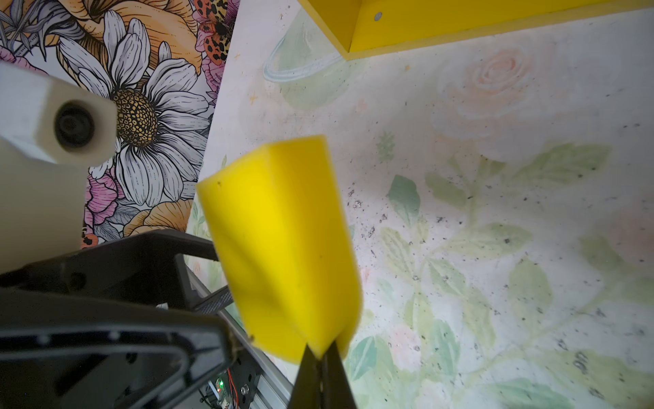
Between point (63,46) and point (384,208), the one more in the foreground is point (384,208).
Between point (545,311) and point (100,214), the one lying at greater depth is point (100,214).
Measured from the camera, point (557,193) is 17.0 centimetres away.
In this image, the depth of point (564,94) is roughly 17.4 centimetres.
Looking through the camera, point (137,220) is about 52.1 centimetres away.
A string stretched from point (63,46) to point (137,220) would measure 30.8 centimetres.
